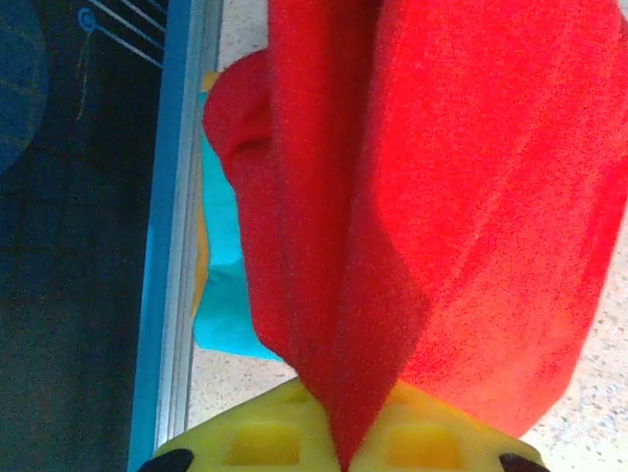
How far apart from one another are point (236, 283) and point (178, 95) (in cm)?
23.8

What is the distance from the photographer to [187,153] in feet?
1.514

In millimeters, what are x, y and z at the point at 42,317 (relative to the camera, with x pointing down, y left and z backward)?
(61, 204, -361)

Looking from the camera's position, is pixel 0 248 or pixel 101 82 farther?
pixel 101 82

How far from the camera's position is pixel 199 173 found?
0.458 metres

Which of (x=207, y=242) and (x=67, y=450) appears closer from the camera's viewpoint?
(x=207, y=242)

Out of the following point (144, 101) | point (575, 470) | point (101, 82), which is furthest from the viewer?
point (144, 101)

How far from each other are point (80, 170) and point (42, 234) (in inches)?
2.37

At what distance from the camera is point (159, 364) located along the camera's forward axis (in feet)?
1.482

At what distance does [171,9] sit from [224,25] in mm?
76

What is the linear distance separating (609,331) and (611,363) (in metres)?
0.022

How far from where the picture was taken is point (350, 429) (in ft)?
0.225

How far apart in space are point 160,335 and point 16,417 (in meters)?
0.133

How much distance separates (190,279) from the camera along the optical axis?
0.453 m

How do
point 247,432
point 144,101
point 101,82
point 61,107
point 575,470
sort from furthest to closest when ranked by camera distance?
point 144,101 > point 101,82 > point 61,107 > point 575,470 > point 247,432

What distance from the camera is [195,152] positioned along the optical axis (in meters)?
0.459

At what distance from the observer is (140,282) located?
460mm

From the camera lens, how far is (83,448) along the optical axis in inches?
15.92

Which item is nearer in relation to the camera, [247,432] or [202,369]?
[247,432]

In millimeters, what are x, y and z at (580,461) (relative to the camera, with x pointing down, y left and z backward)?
(158, -186, -317)

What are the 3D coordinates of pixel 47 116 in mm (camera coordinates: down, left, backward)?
(-89, 198, -355)

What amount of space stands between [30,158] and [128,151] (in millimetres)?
99

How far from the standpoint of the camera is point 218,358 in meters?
0.422
